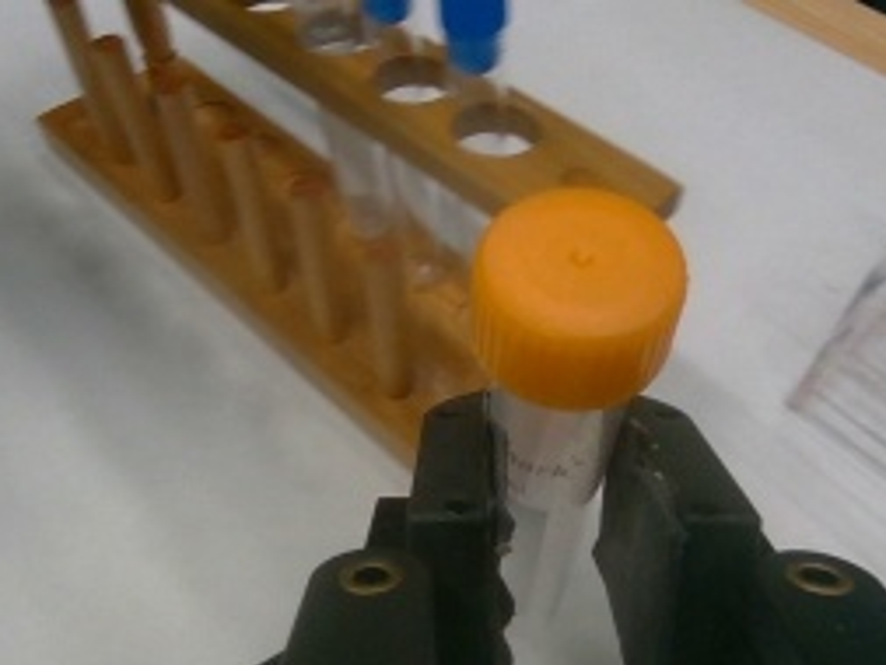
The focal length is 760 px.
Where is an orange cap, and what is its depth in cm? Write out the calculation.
Position in the image: (576, 271)
Edge pixels: (579, 190), (579, 407)
Size in pixels = 407 - 190 = 217 px
Real size ~ 1.8 cm
Depth = focal length * real size / size in pixels = 760 * 1.8 / 217 = 6.3 cm
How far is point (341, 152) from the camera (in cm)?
22.3
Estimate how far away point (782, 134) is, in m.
0.339
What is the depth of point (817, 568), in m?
0.072
